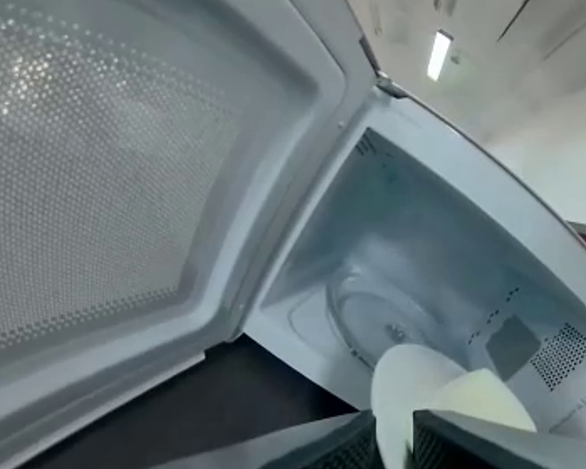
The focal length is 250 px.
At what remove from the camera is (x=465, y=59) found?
2.590 m

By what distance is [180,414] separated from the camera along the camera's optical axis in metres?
0.156

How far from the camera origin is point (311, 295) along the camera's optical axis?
0.298 metres

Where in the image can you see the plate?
(402,424)

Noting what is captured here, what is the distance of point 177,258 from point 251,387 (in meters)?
0.127

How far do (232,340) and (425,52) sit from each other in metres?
5.266

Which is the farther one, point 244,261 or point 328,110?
point 244,261

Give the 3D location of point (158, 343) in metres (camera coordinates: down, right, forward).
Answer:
(0.063, -0.087, 0.153)

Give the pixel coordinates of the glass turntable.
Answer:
[373,320]

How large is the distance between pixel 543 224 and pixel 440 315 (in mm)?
328

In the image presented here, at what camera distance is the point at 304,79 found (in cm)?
12.1

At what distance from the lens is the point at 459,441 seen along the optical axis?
0.050m

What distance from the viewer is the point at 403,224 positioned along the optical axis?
41.5 cm

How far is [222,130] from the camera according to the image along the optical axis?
0.119 metres

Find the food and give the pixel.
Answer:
[482, 404]

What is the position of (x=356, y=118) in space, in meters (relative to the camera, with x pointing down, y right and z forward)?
(-0.080, 0.039, 0.168)

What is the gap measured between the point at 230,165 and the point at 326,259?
27.5 centimetres

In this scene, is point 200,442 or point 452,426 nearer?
point 452,426

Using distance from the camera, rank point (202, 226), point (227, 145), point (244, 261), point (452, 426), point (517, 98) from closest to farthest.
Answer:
point (452, 426) < point (227, 145) < point (202, 226) < point (244, 261) < point (517, 98)

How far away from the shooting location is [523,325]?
22.8cm
